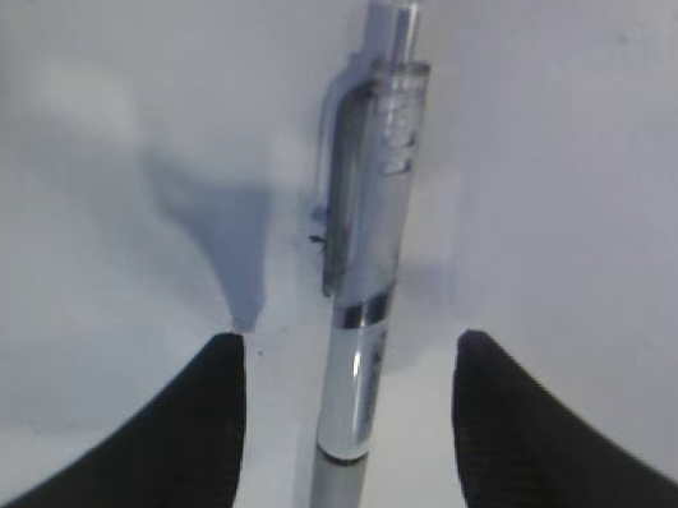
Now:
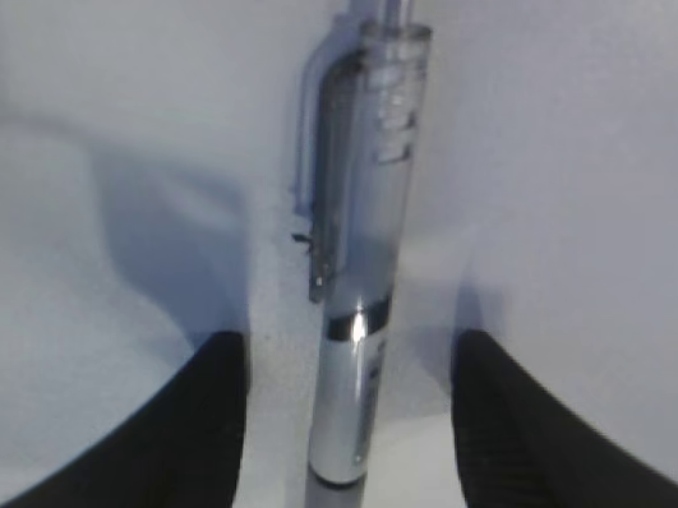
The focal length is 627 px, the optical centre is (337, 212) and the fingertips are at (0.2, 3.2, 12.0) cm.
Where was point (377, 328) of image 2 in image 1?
[379, 318]
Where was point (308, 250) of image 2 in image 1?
[322, 250]
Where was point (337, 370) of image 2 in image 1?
[344, 356]
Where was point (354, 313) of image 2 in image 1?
[359, 305]
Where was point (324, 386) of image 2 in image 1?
[333, 370]
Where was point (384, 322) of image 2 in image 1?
[386, 313]
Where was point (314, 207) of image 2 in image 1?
[329, 212]
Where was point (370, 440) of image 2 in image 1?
[373, 420]
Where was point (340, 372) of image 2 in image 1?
[347, 357]
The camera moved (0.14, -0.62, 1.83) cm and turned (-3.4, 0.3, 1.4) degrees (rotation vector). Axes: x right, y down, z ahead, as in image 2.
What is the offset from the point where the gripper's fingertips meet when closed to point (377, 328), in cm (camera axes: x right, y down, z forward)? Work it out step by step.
In image 1: (379, 318)
Lens distortion: small
Without the rotation = (379, 318) rotated by (3.4, -0.3, -1.4) degrees = (377, 279)
Parallax in y = 279 - 328 = -49 px
Pixels from centre = 279 - 212 = 67 px
Depth = (focal length * move down - pixels from centre * move ahead) / parallax = (627 * (-0.62) - 67 * 1.83) / (-49) = (-388.74 - 122.61) / (-49) = -511.35 / (-49) = 10.4 cm
Right of the camera = (x - centre x) * depth / focal length = (377 - 337) * 10.4 / 627 = 0.7 cm
Down from the camera = (y - centre y) * depth / focal length = (328 - 212) * 10.4 / 627 = 1.9 cm
From the fingertips = (right, down, depth) - fingertips = (0.7, 1.9, 10.4) - (0.2, 3.2, 12.0) = (0.5, -1.3, -1.6) cm
Would the fingertips close on that exact spot? maybe
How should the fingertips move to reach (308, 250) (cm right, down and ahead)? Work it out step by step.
In image 1: (322, 250)
Lens distortion: small
Without the rotation = (322, 250) rotated by (3.4, -0.3, -1.4) degrees = (319, 213)
Parallax in y = 213 - 250 = -37 px
Pixels from centre = 213 - 212 = 1 px
Depth = (focal length * move down - pixels from centre * move ahead) / parallax = (627 * (-0.62) - 1 * 1.83) / (-37) = (-388.74 - 1.83) / (-37) = -390.57 / (-37) = 10.6 cm
Right of the camera = (x - centre x) * depth / focal length = (308 - 337) * 10.6 / 627 = -0.5 cm
Down from the camera = (y - centre y) * depth / focal length = (250 - 212) * 10.6 / 627 = 0.6 cm
From the fingertips = (right, down, depth) - fingertips = (-0.5, 0.6, 10.6) - (0.2, 3.2, 12.0) = (-0.7, -2.6, -1.4) cm
Would the fingertips close on that exact spot? no
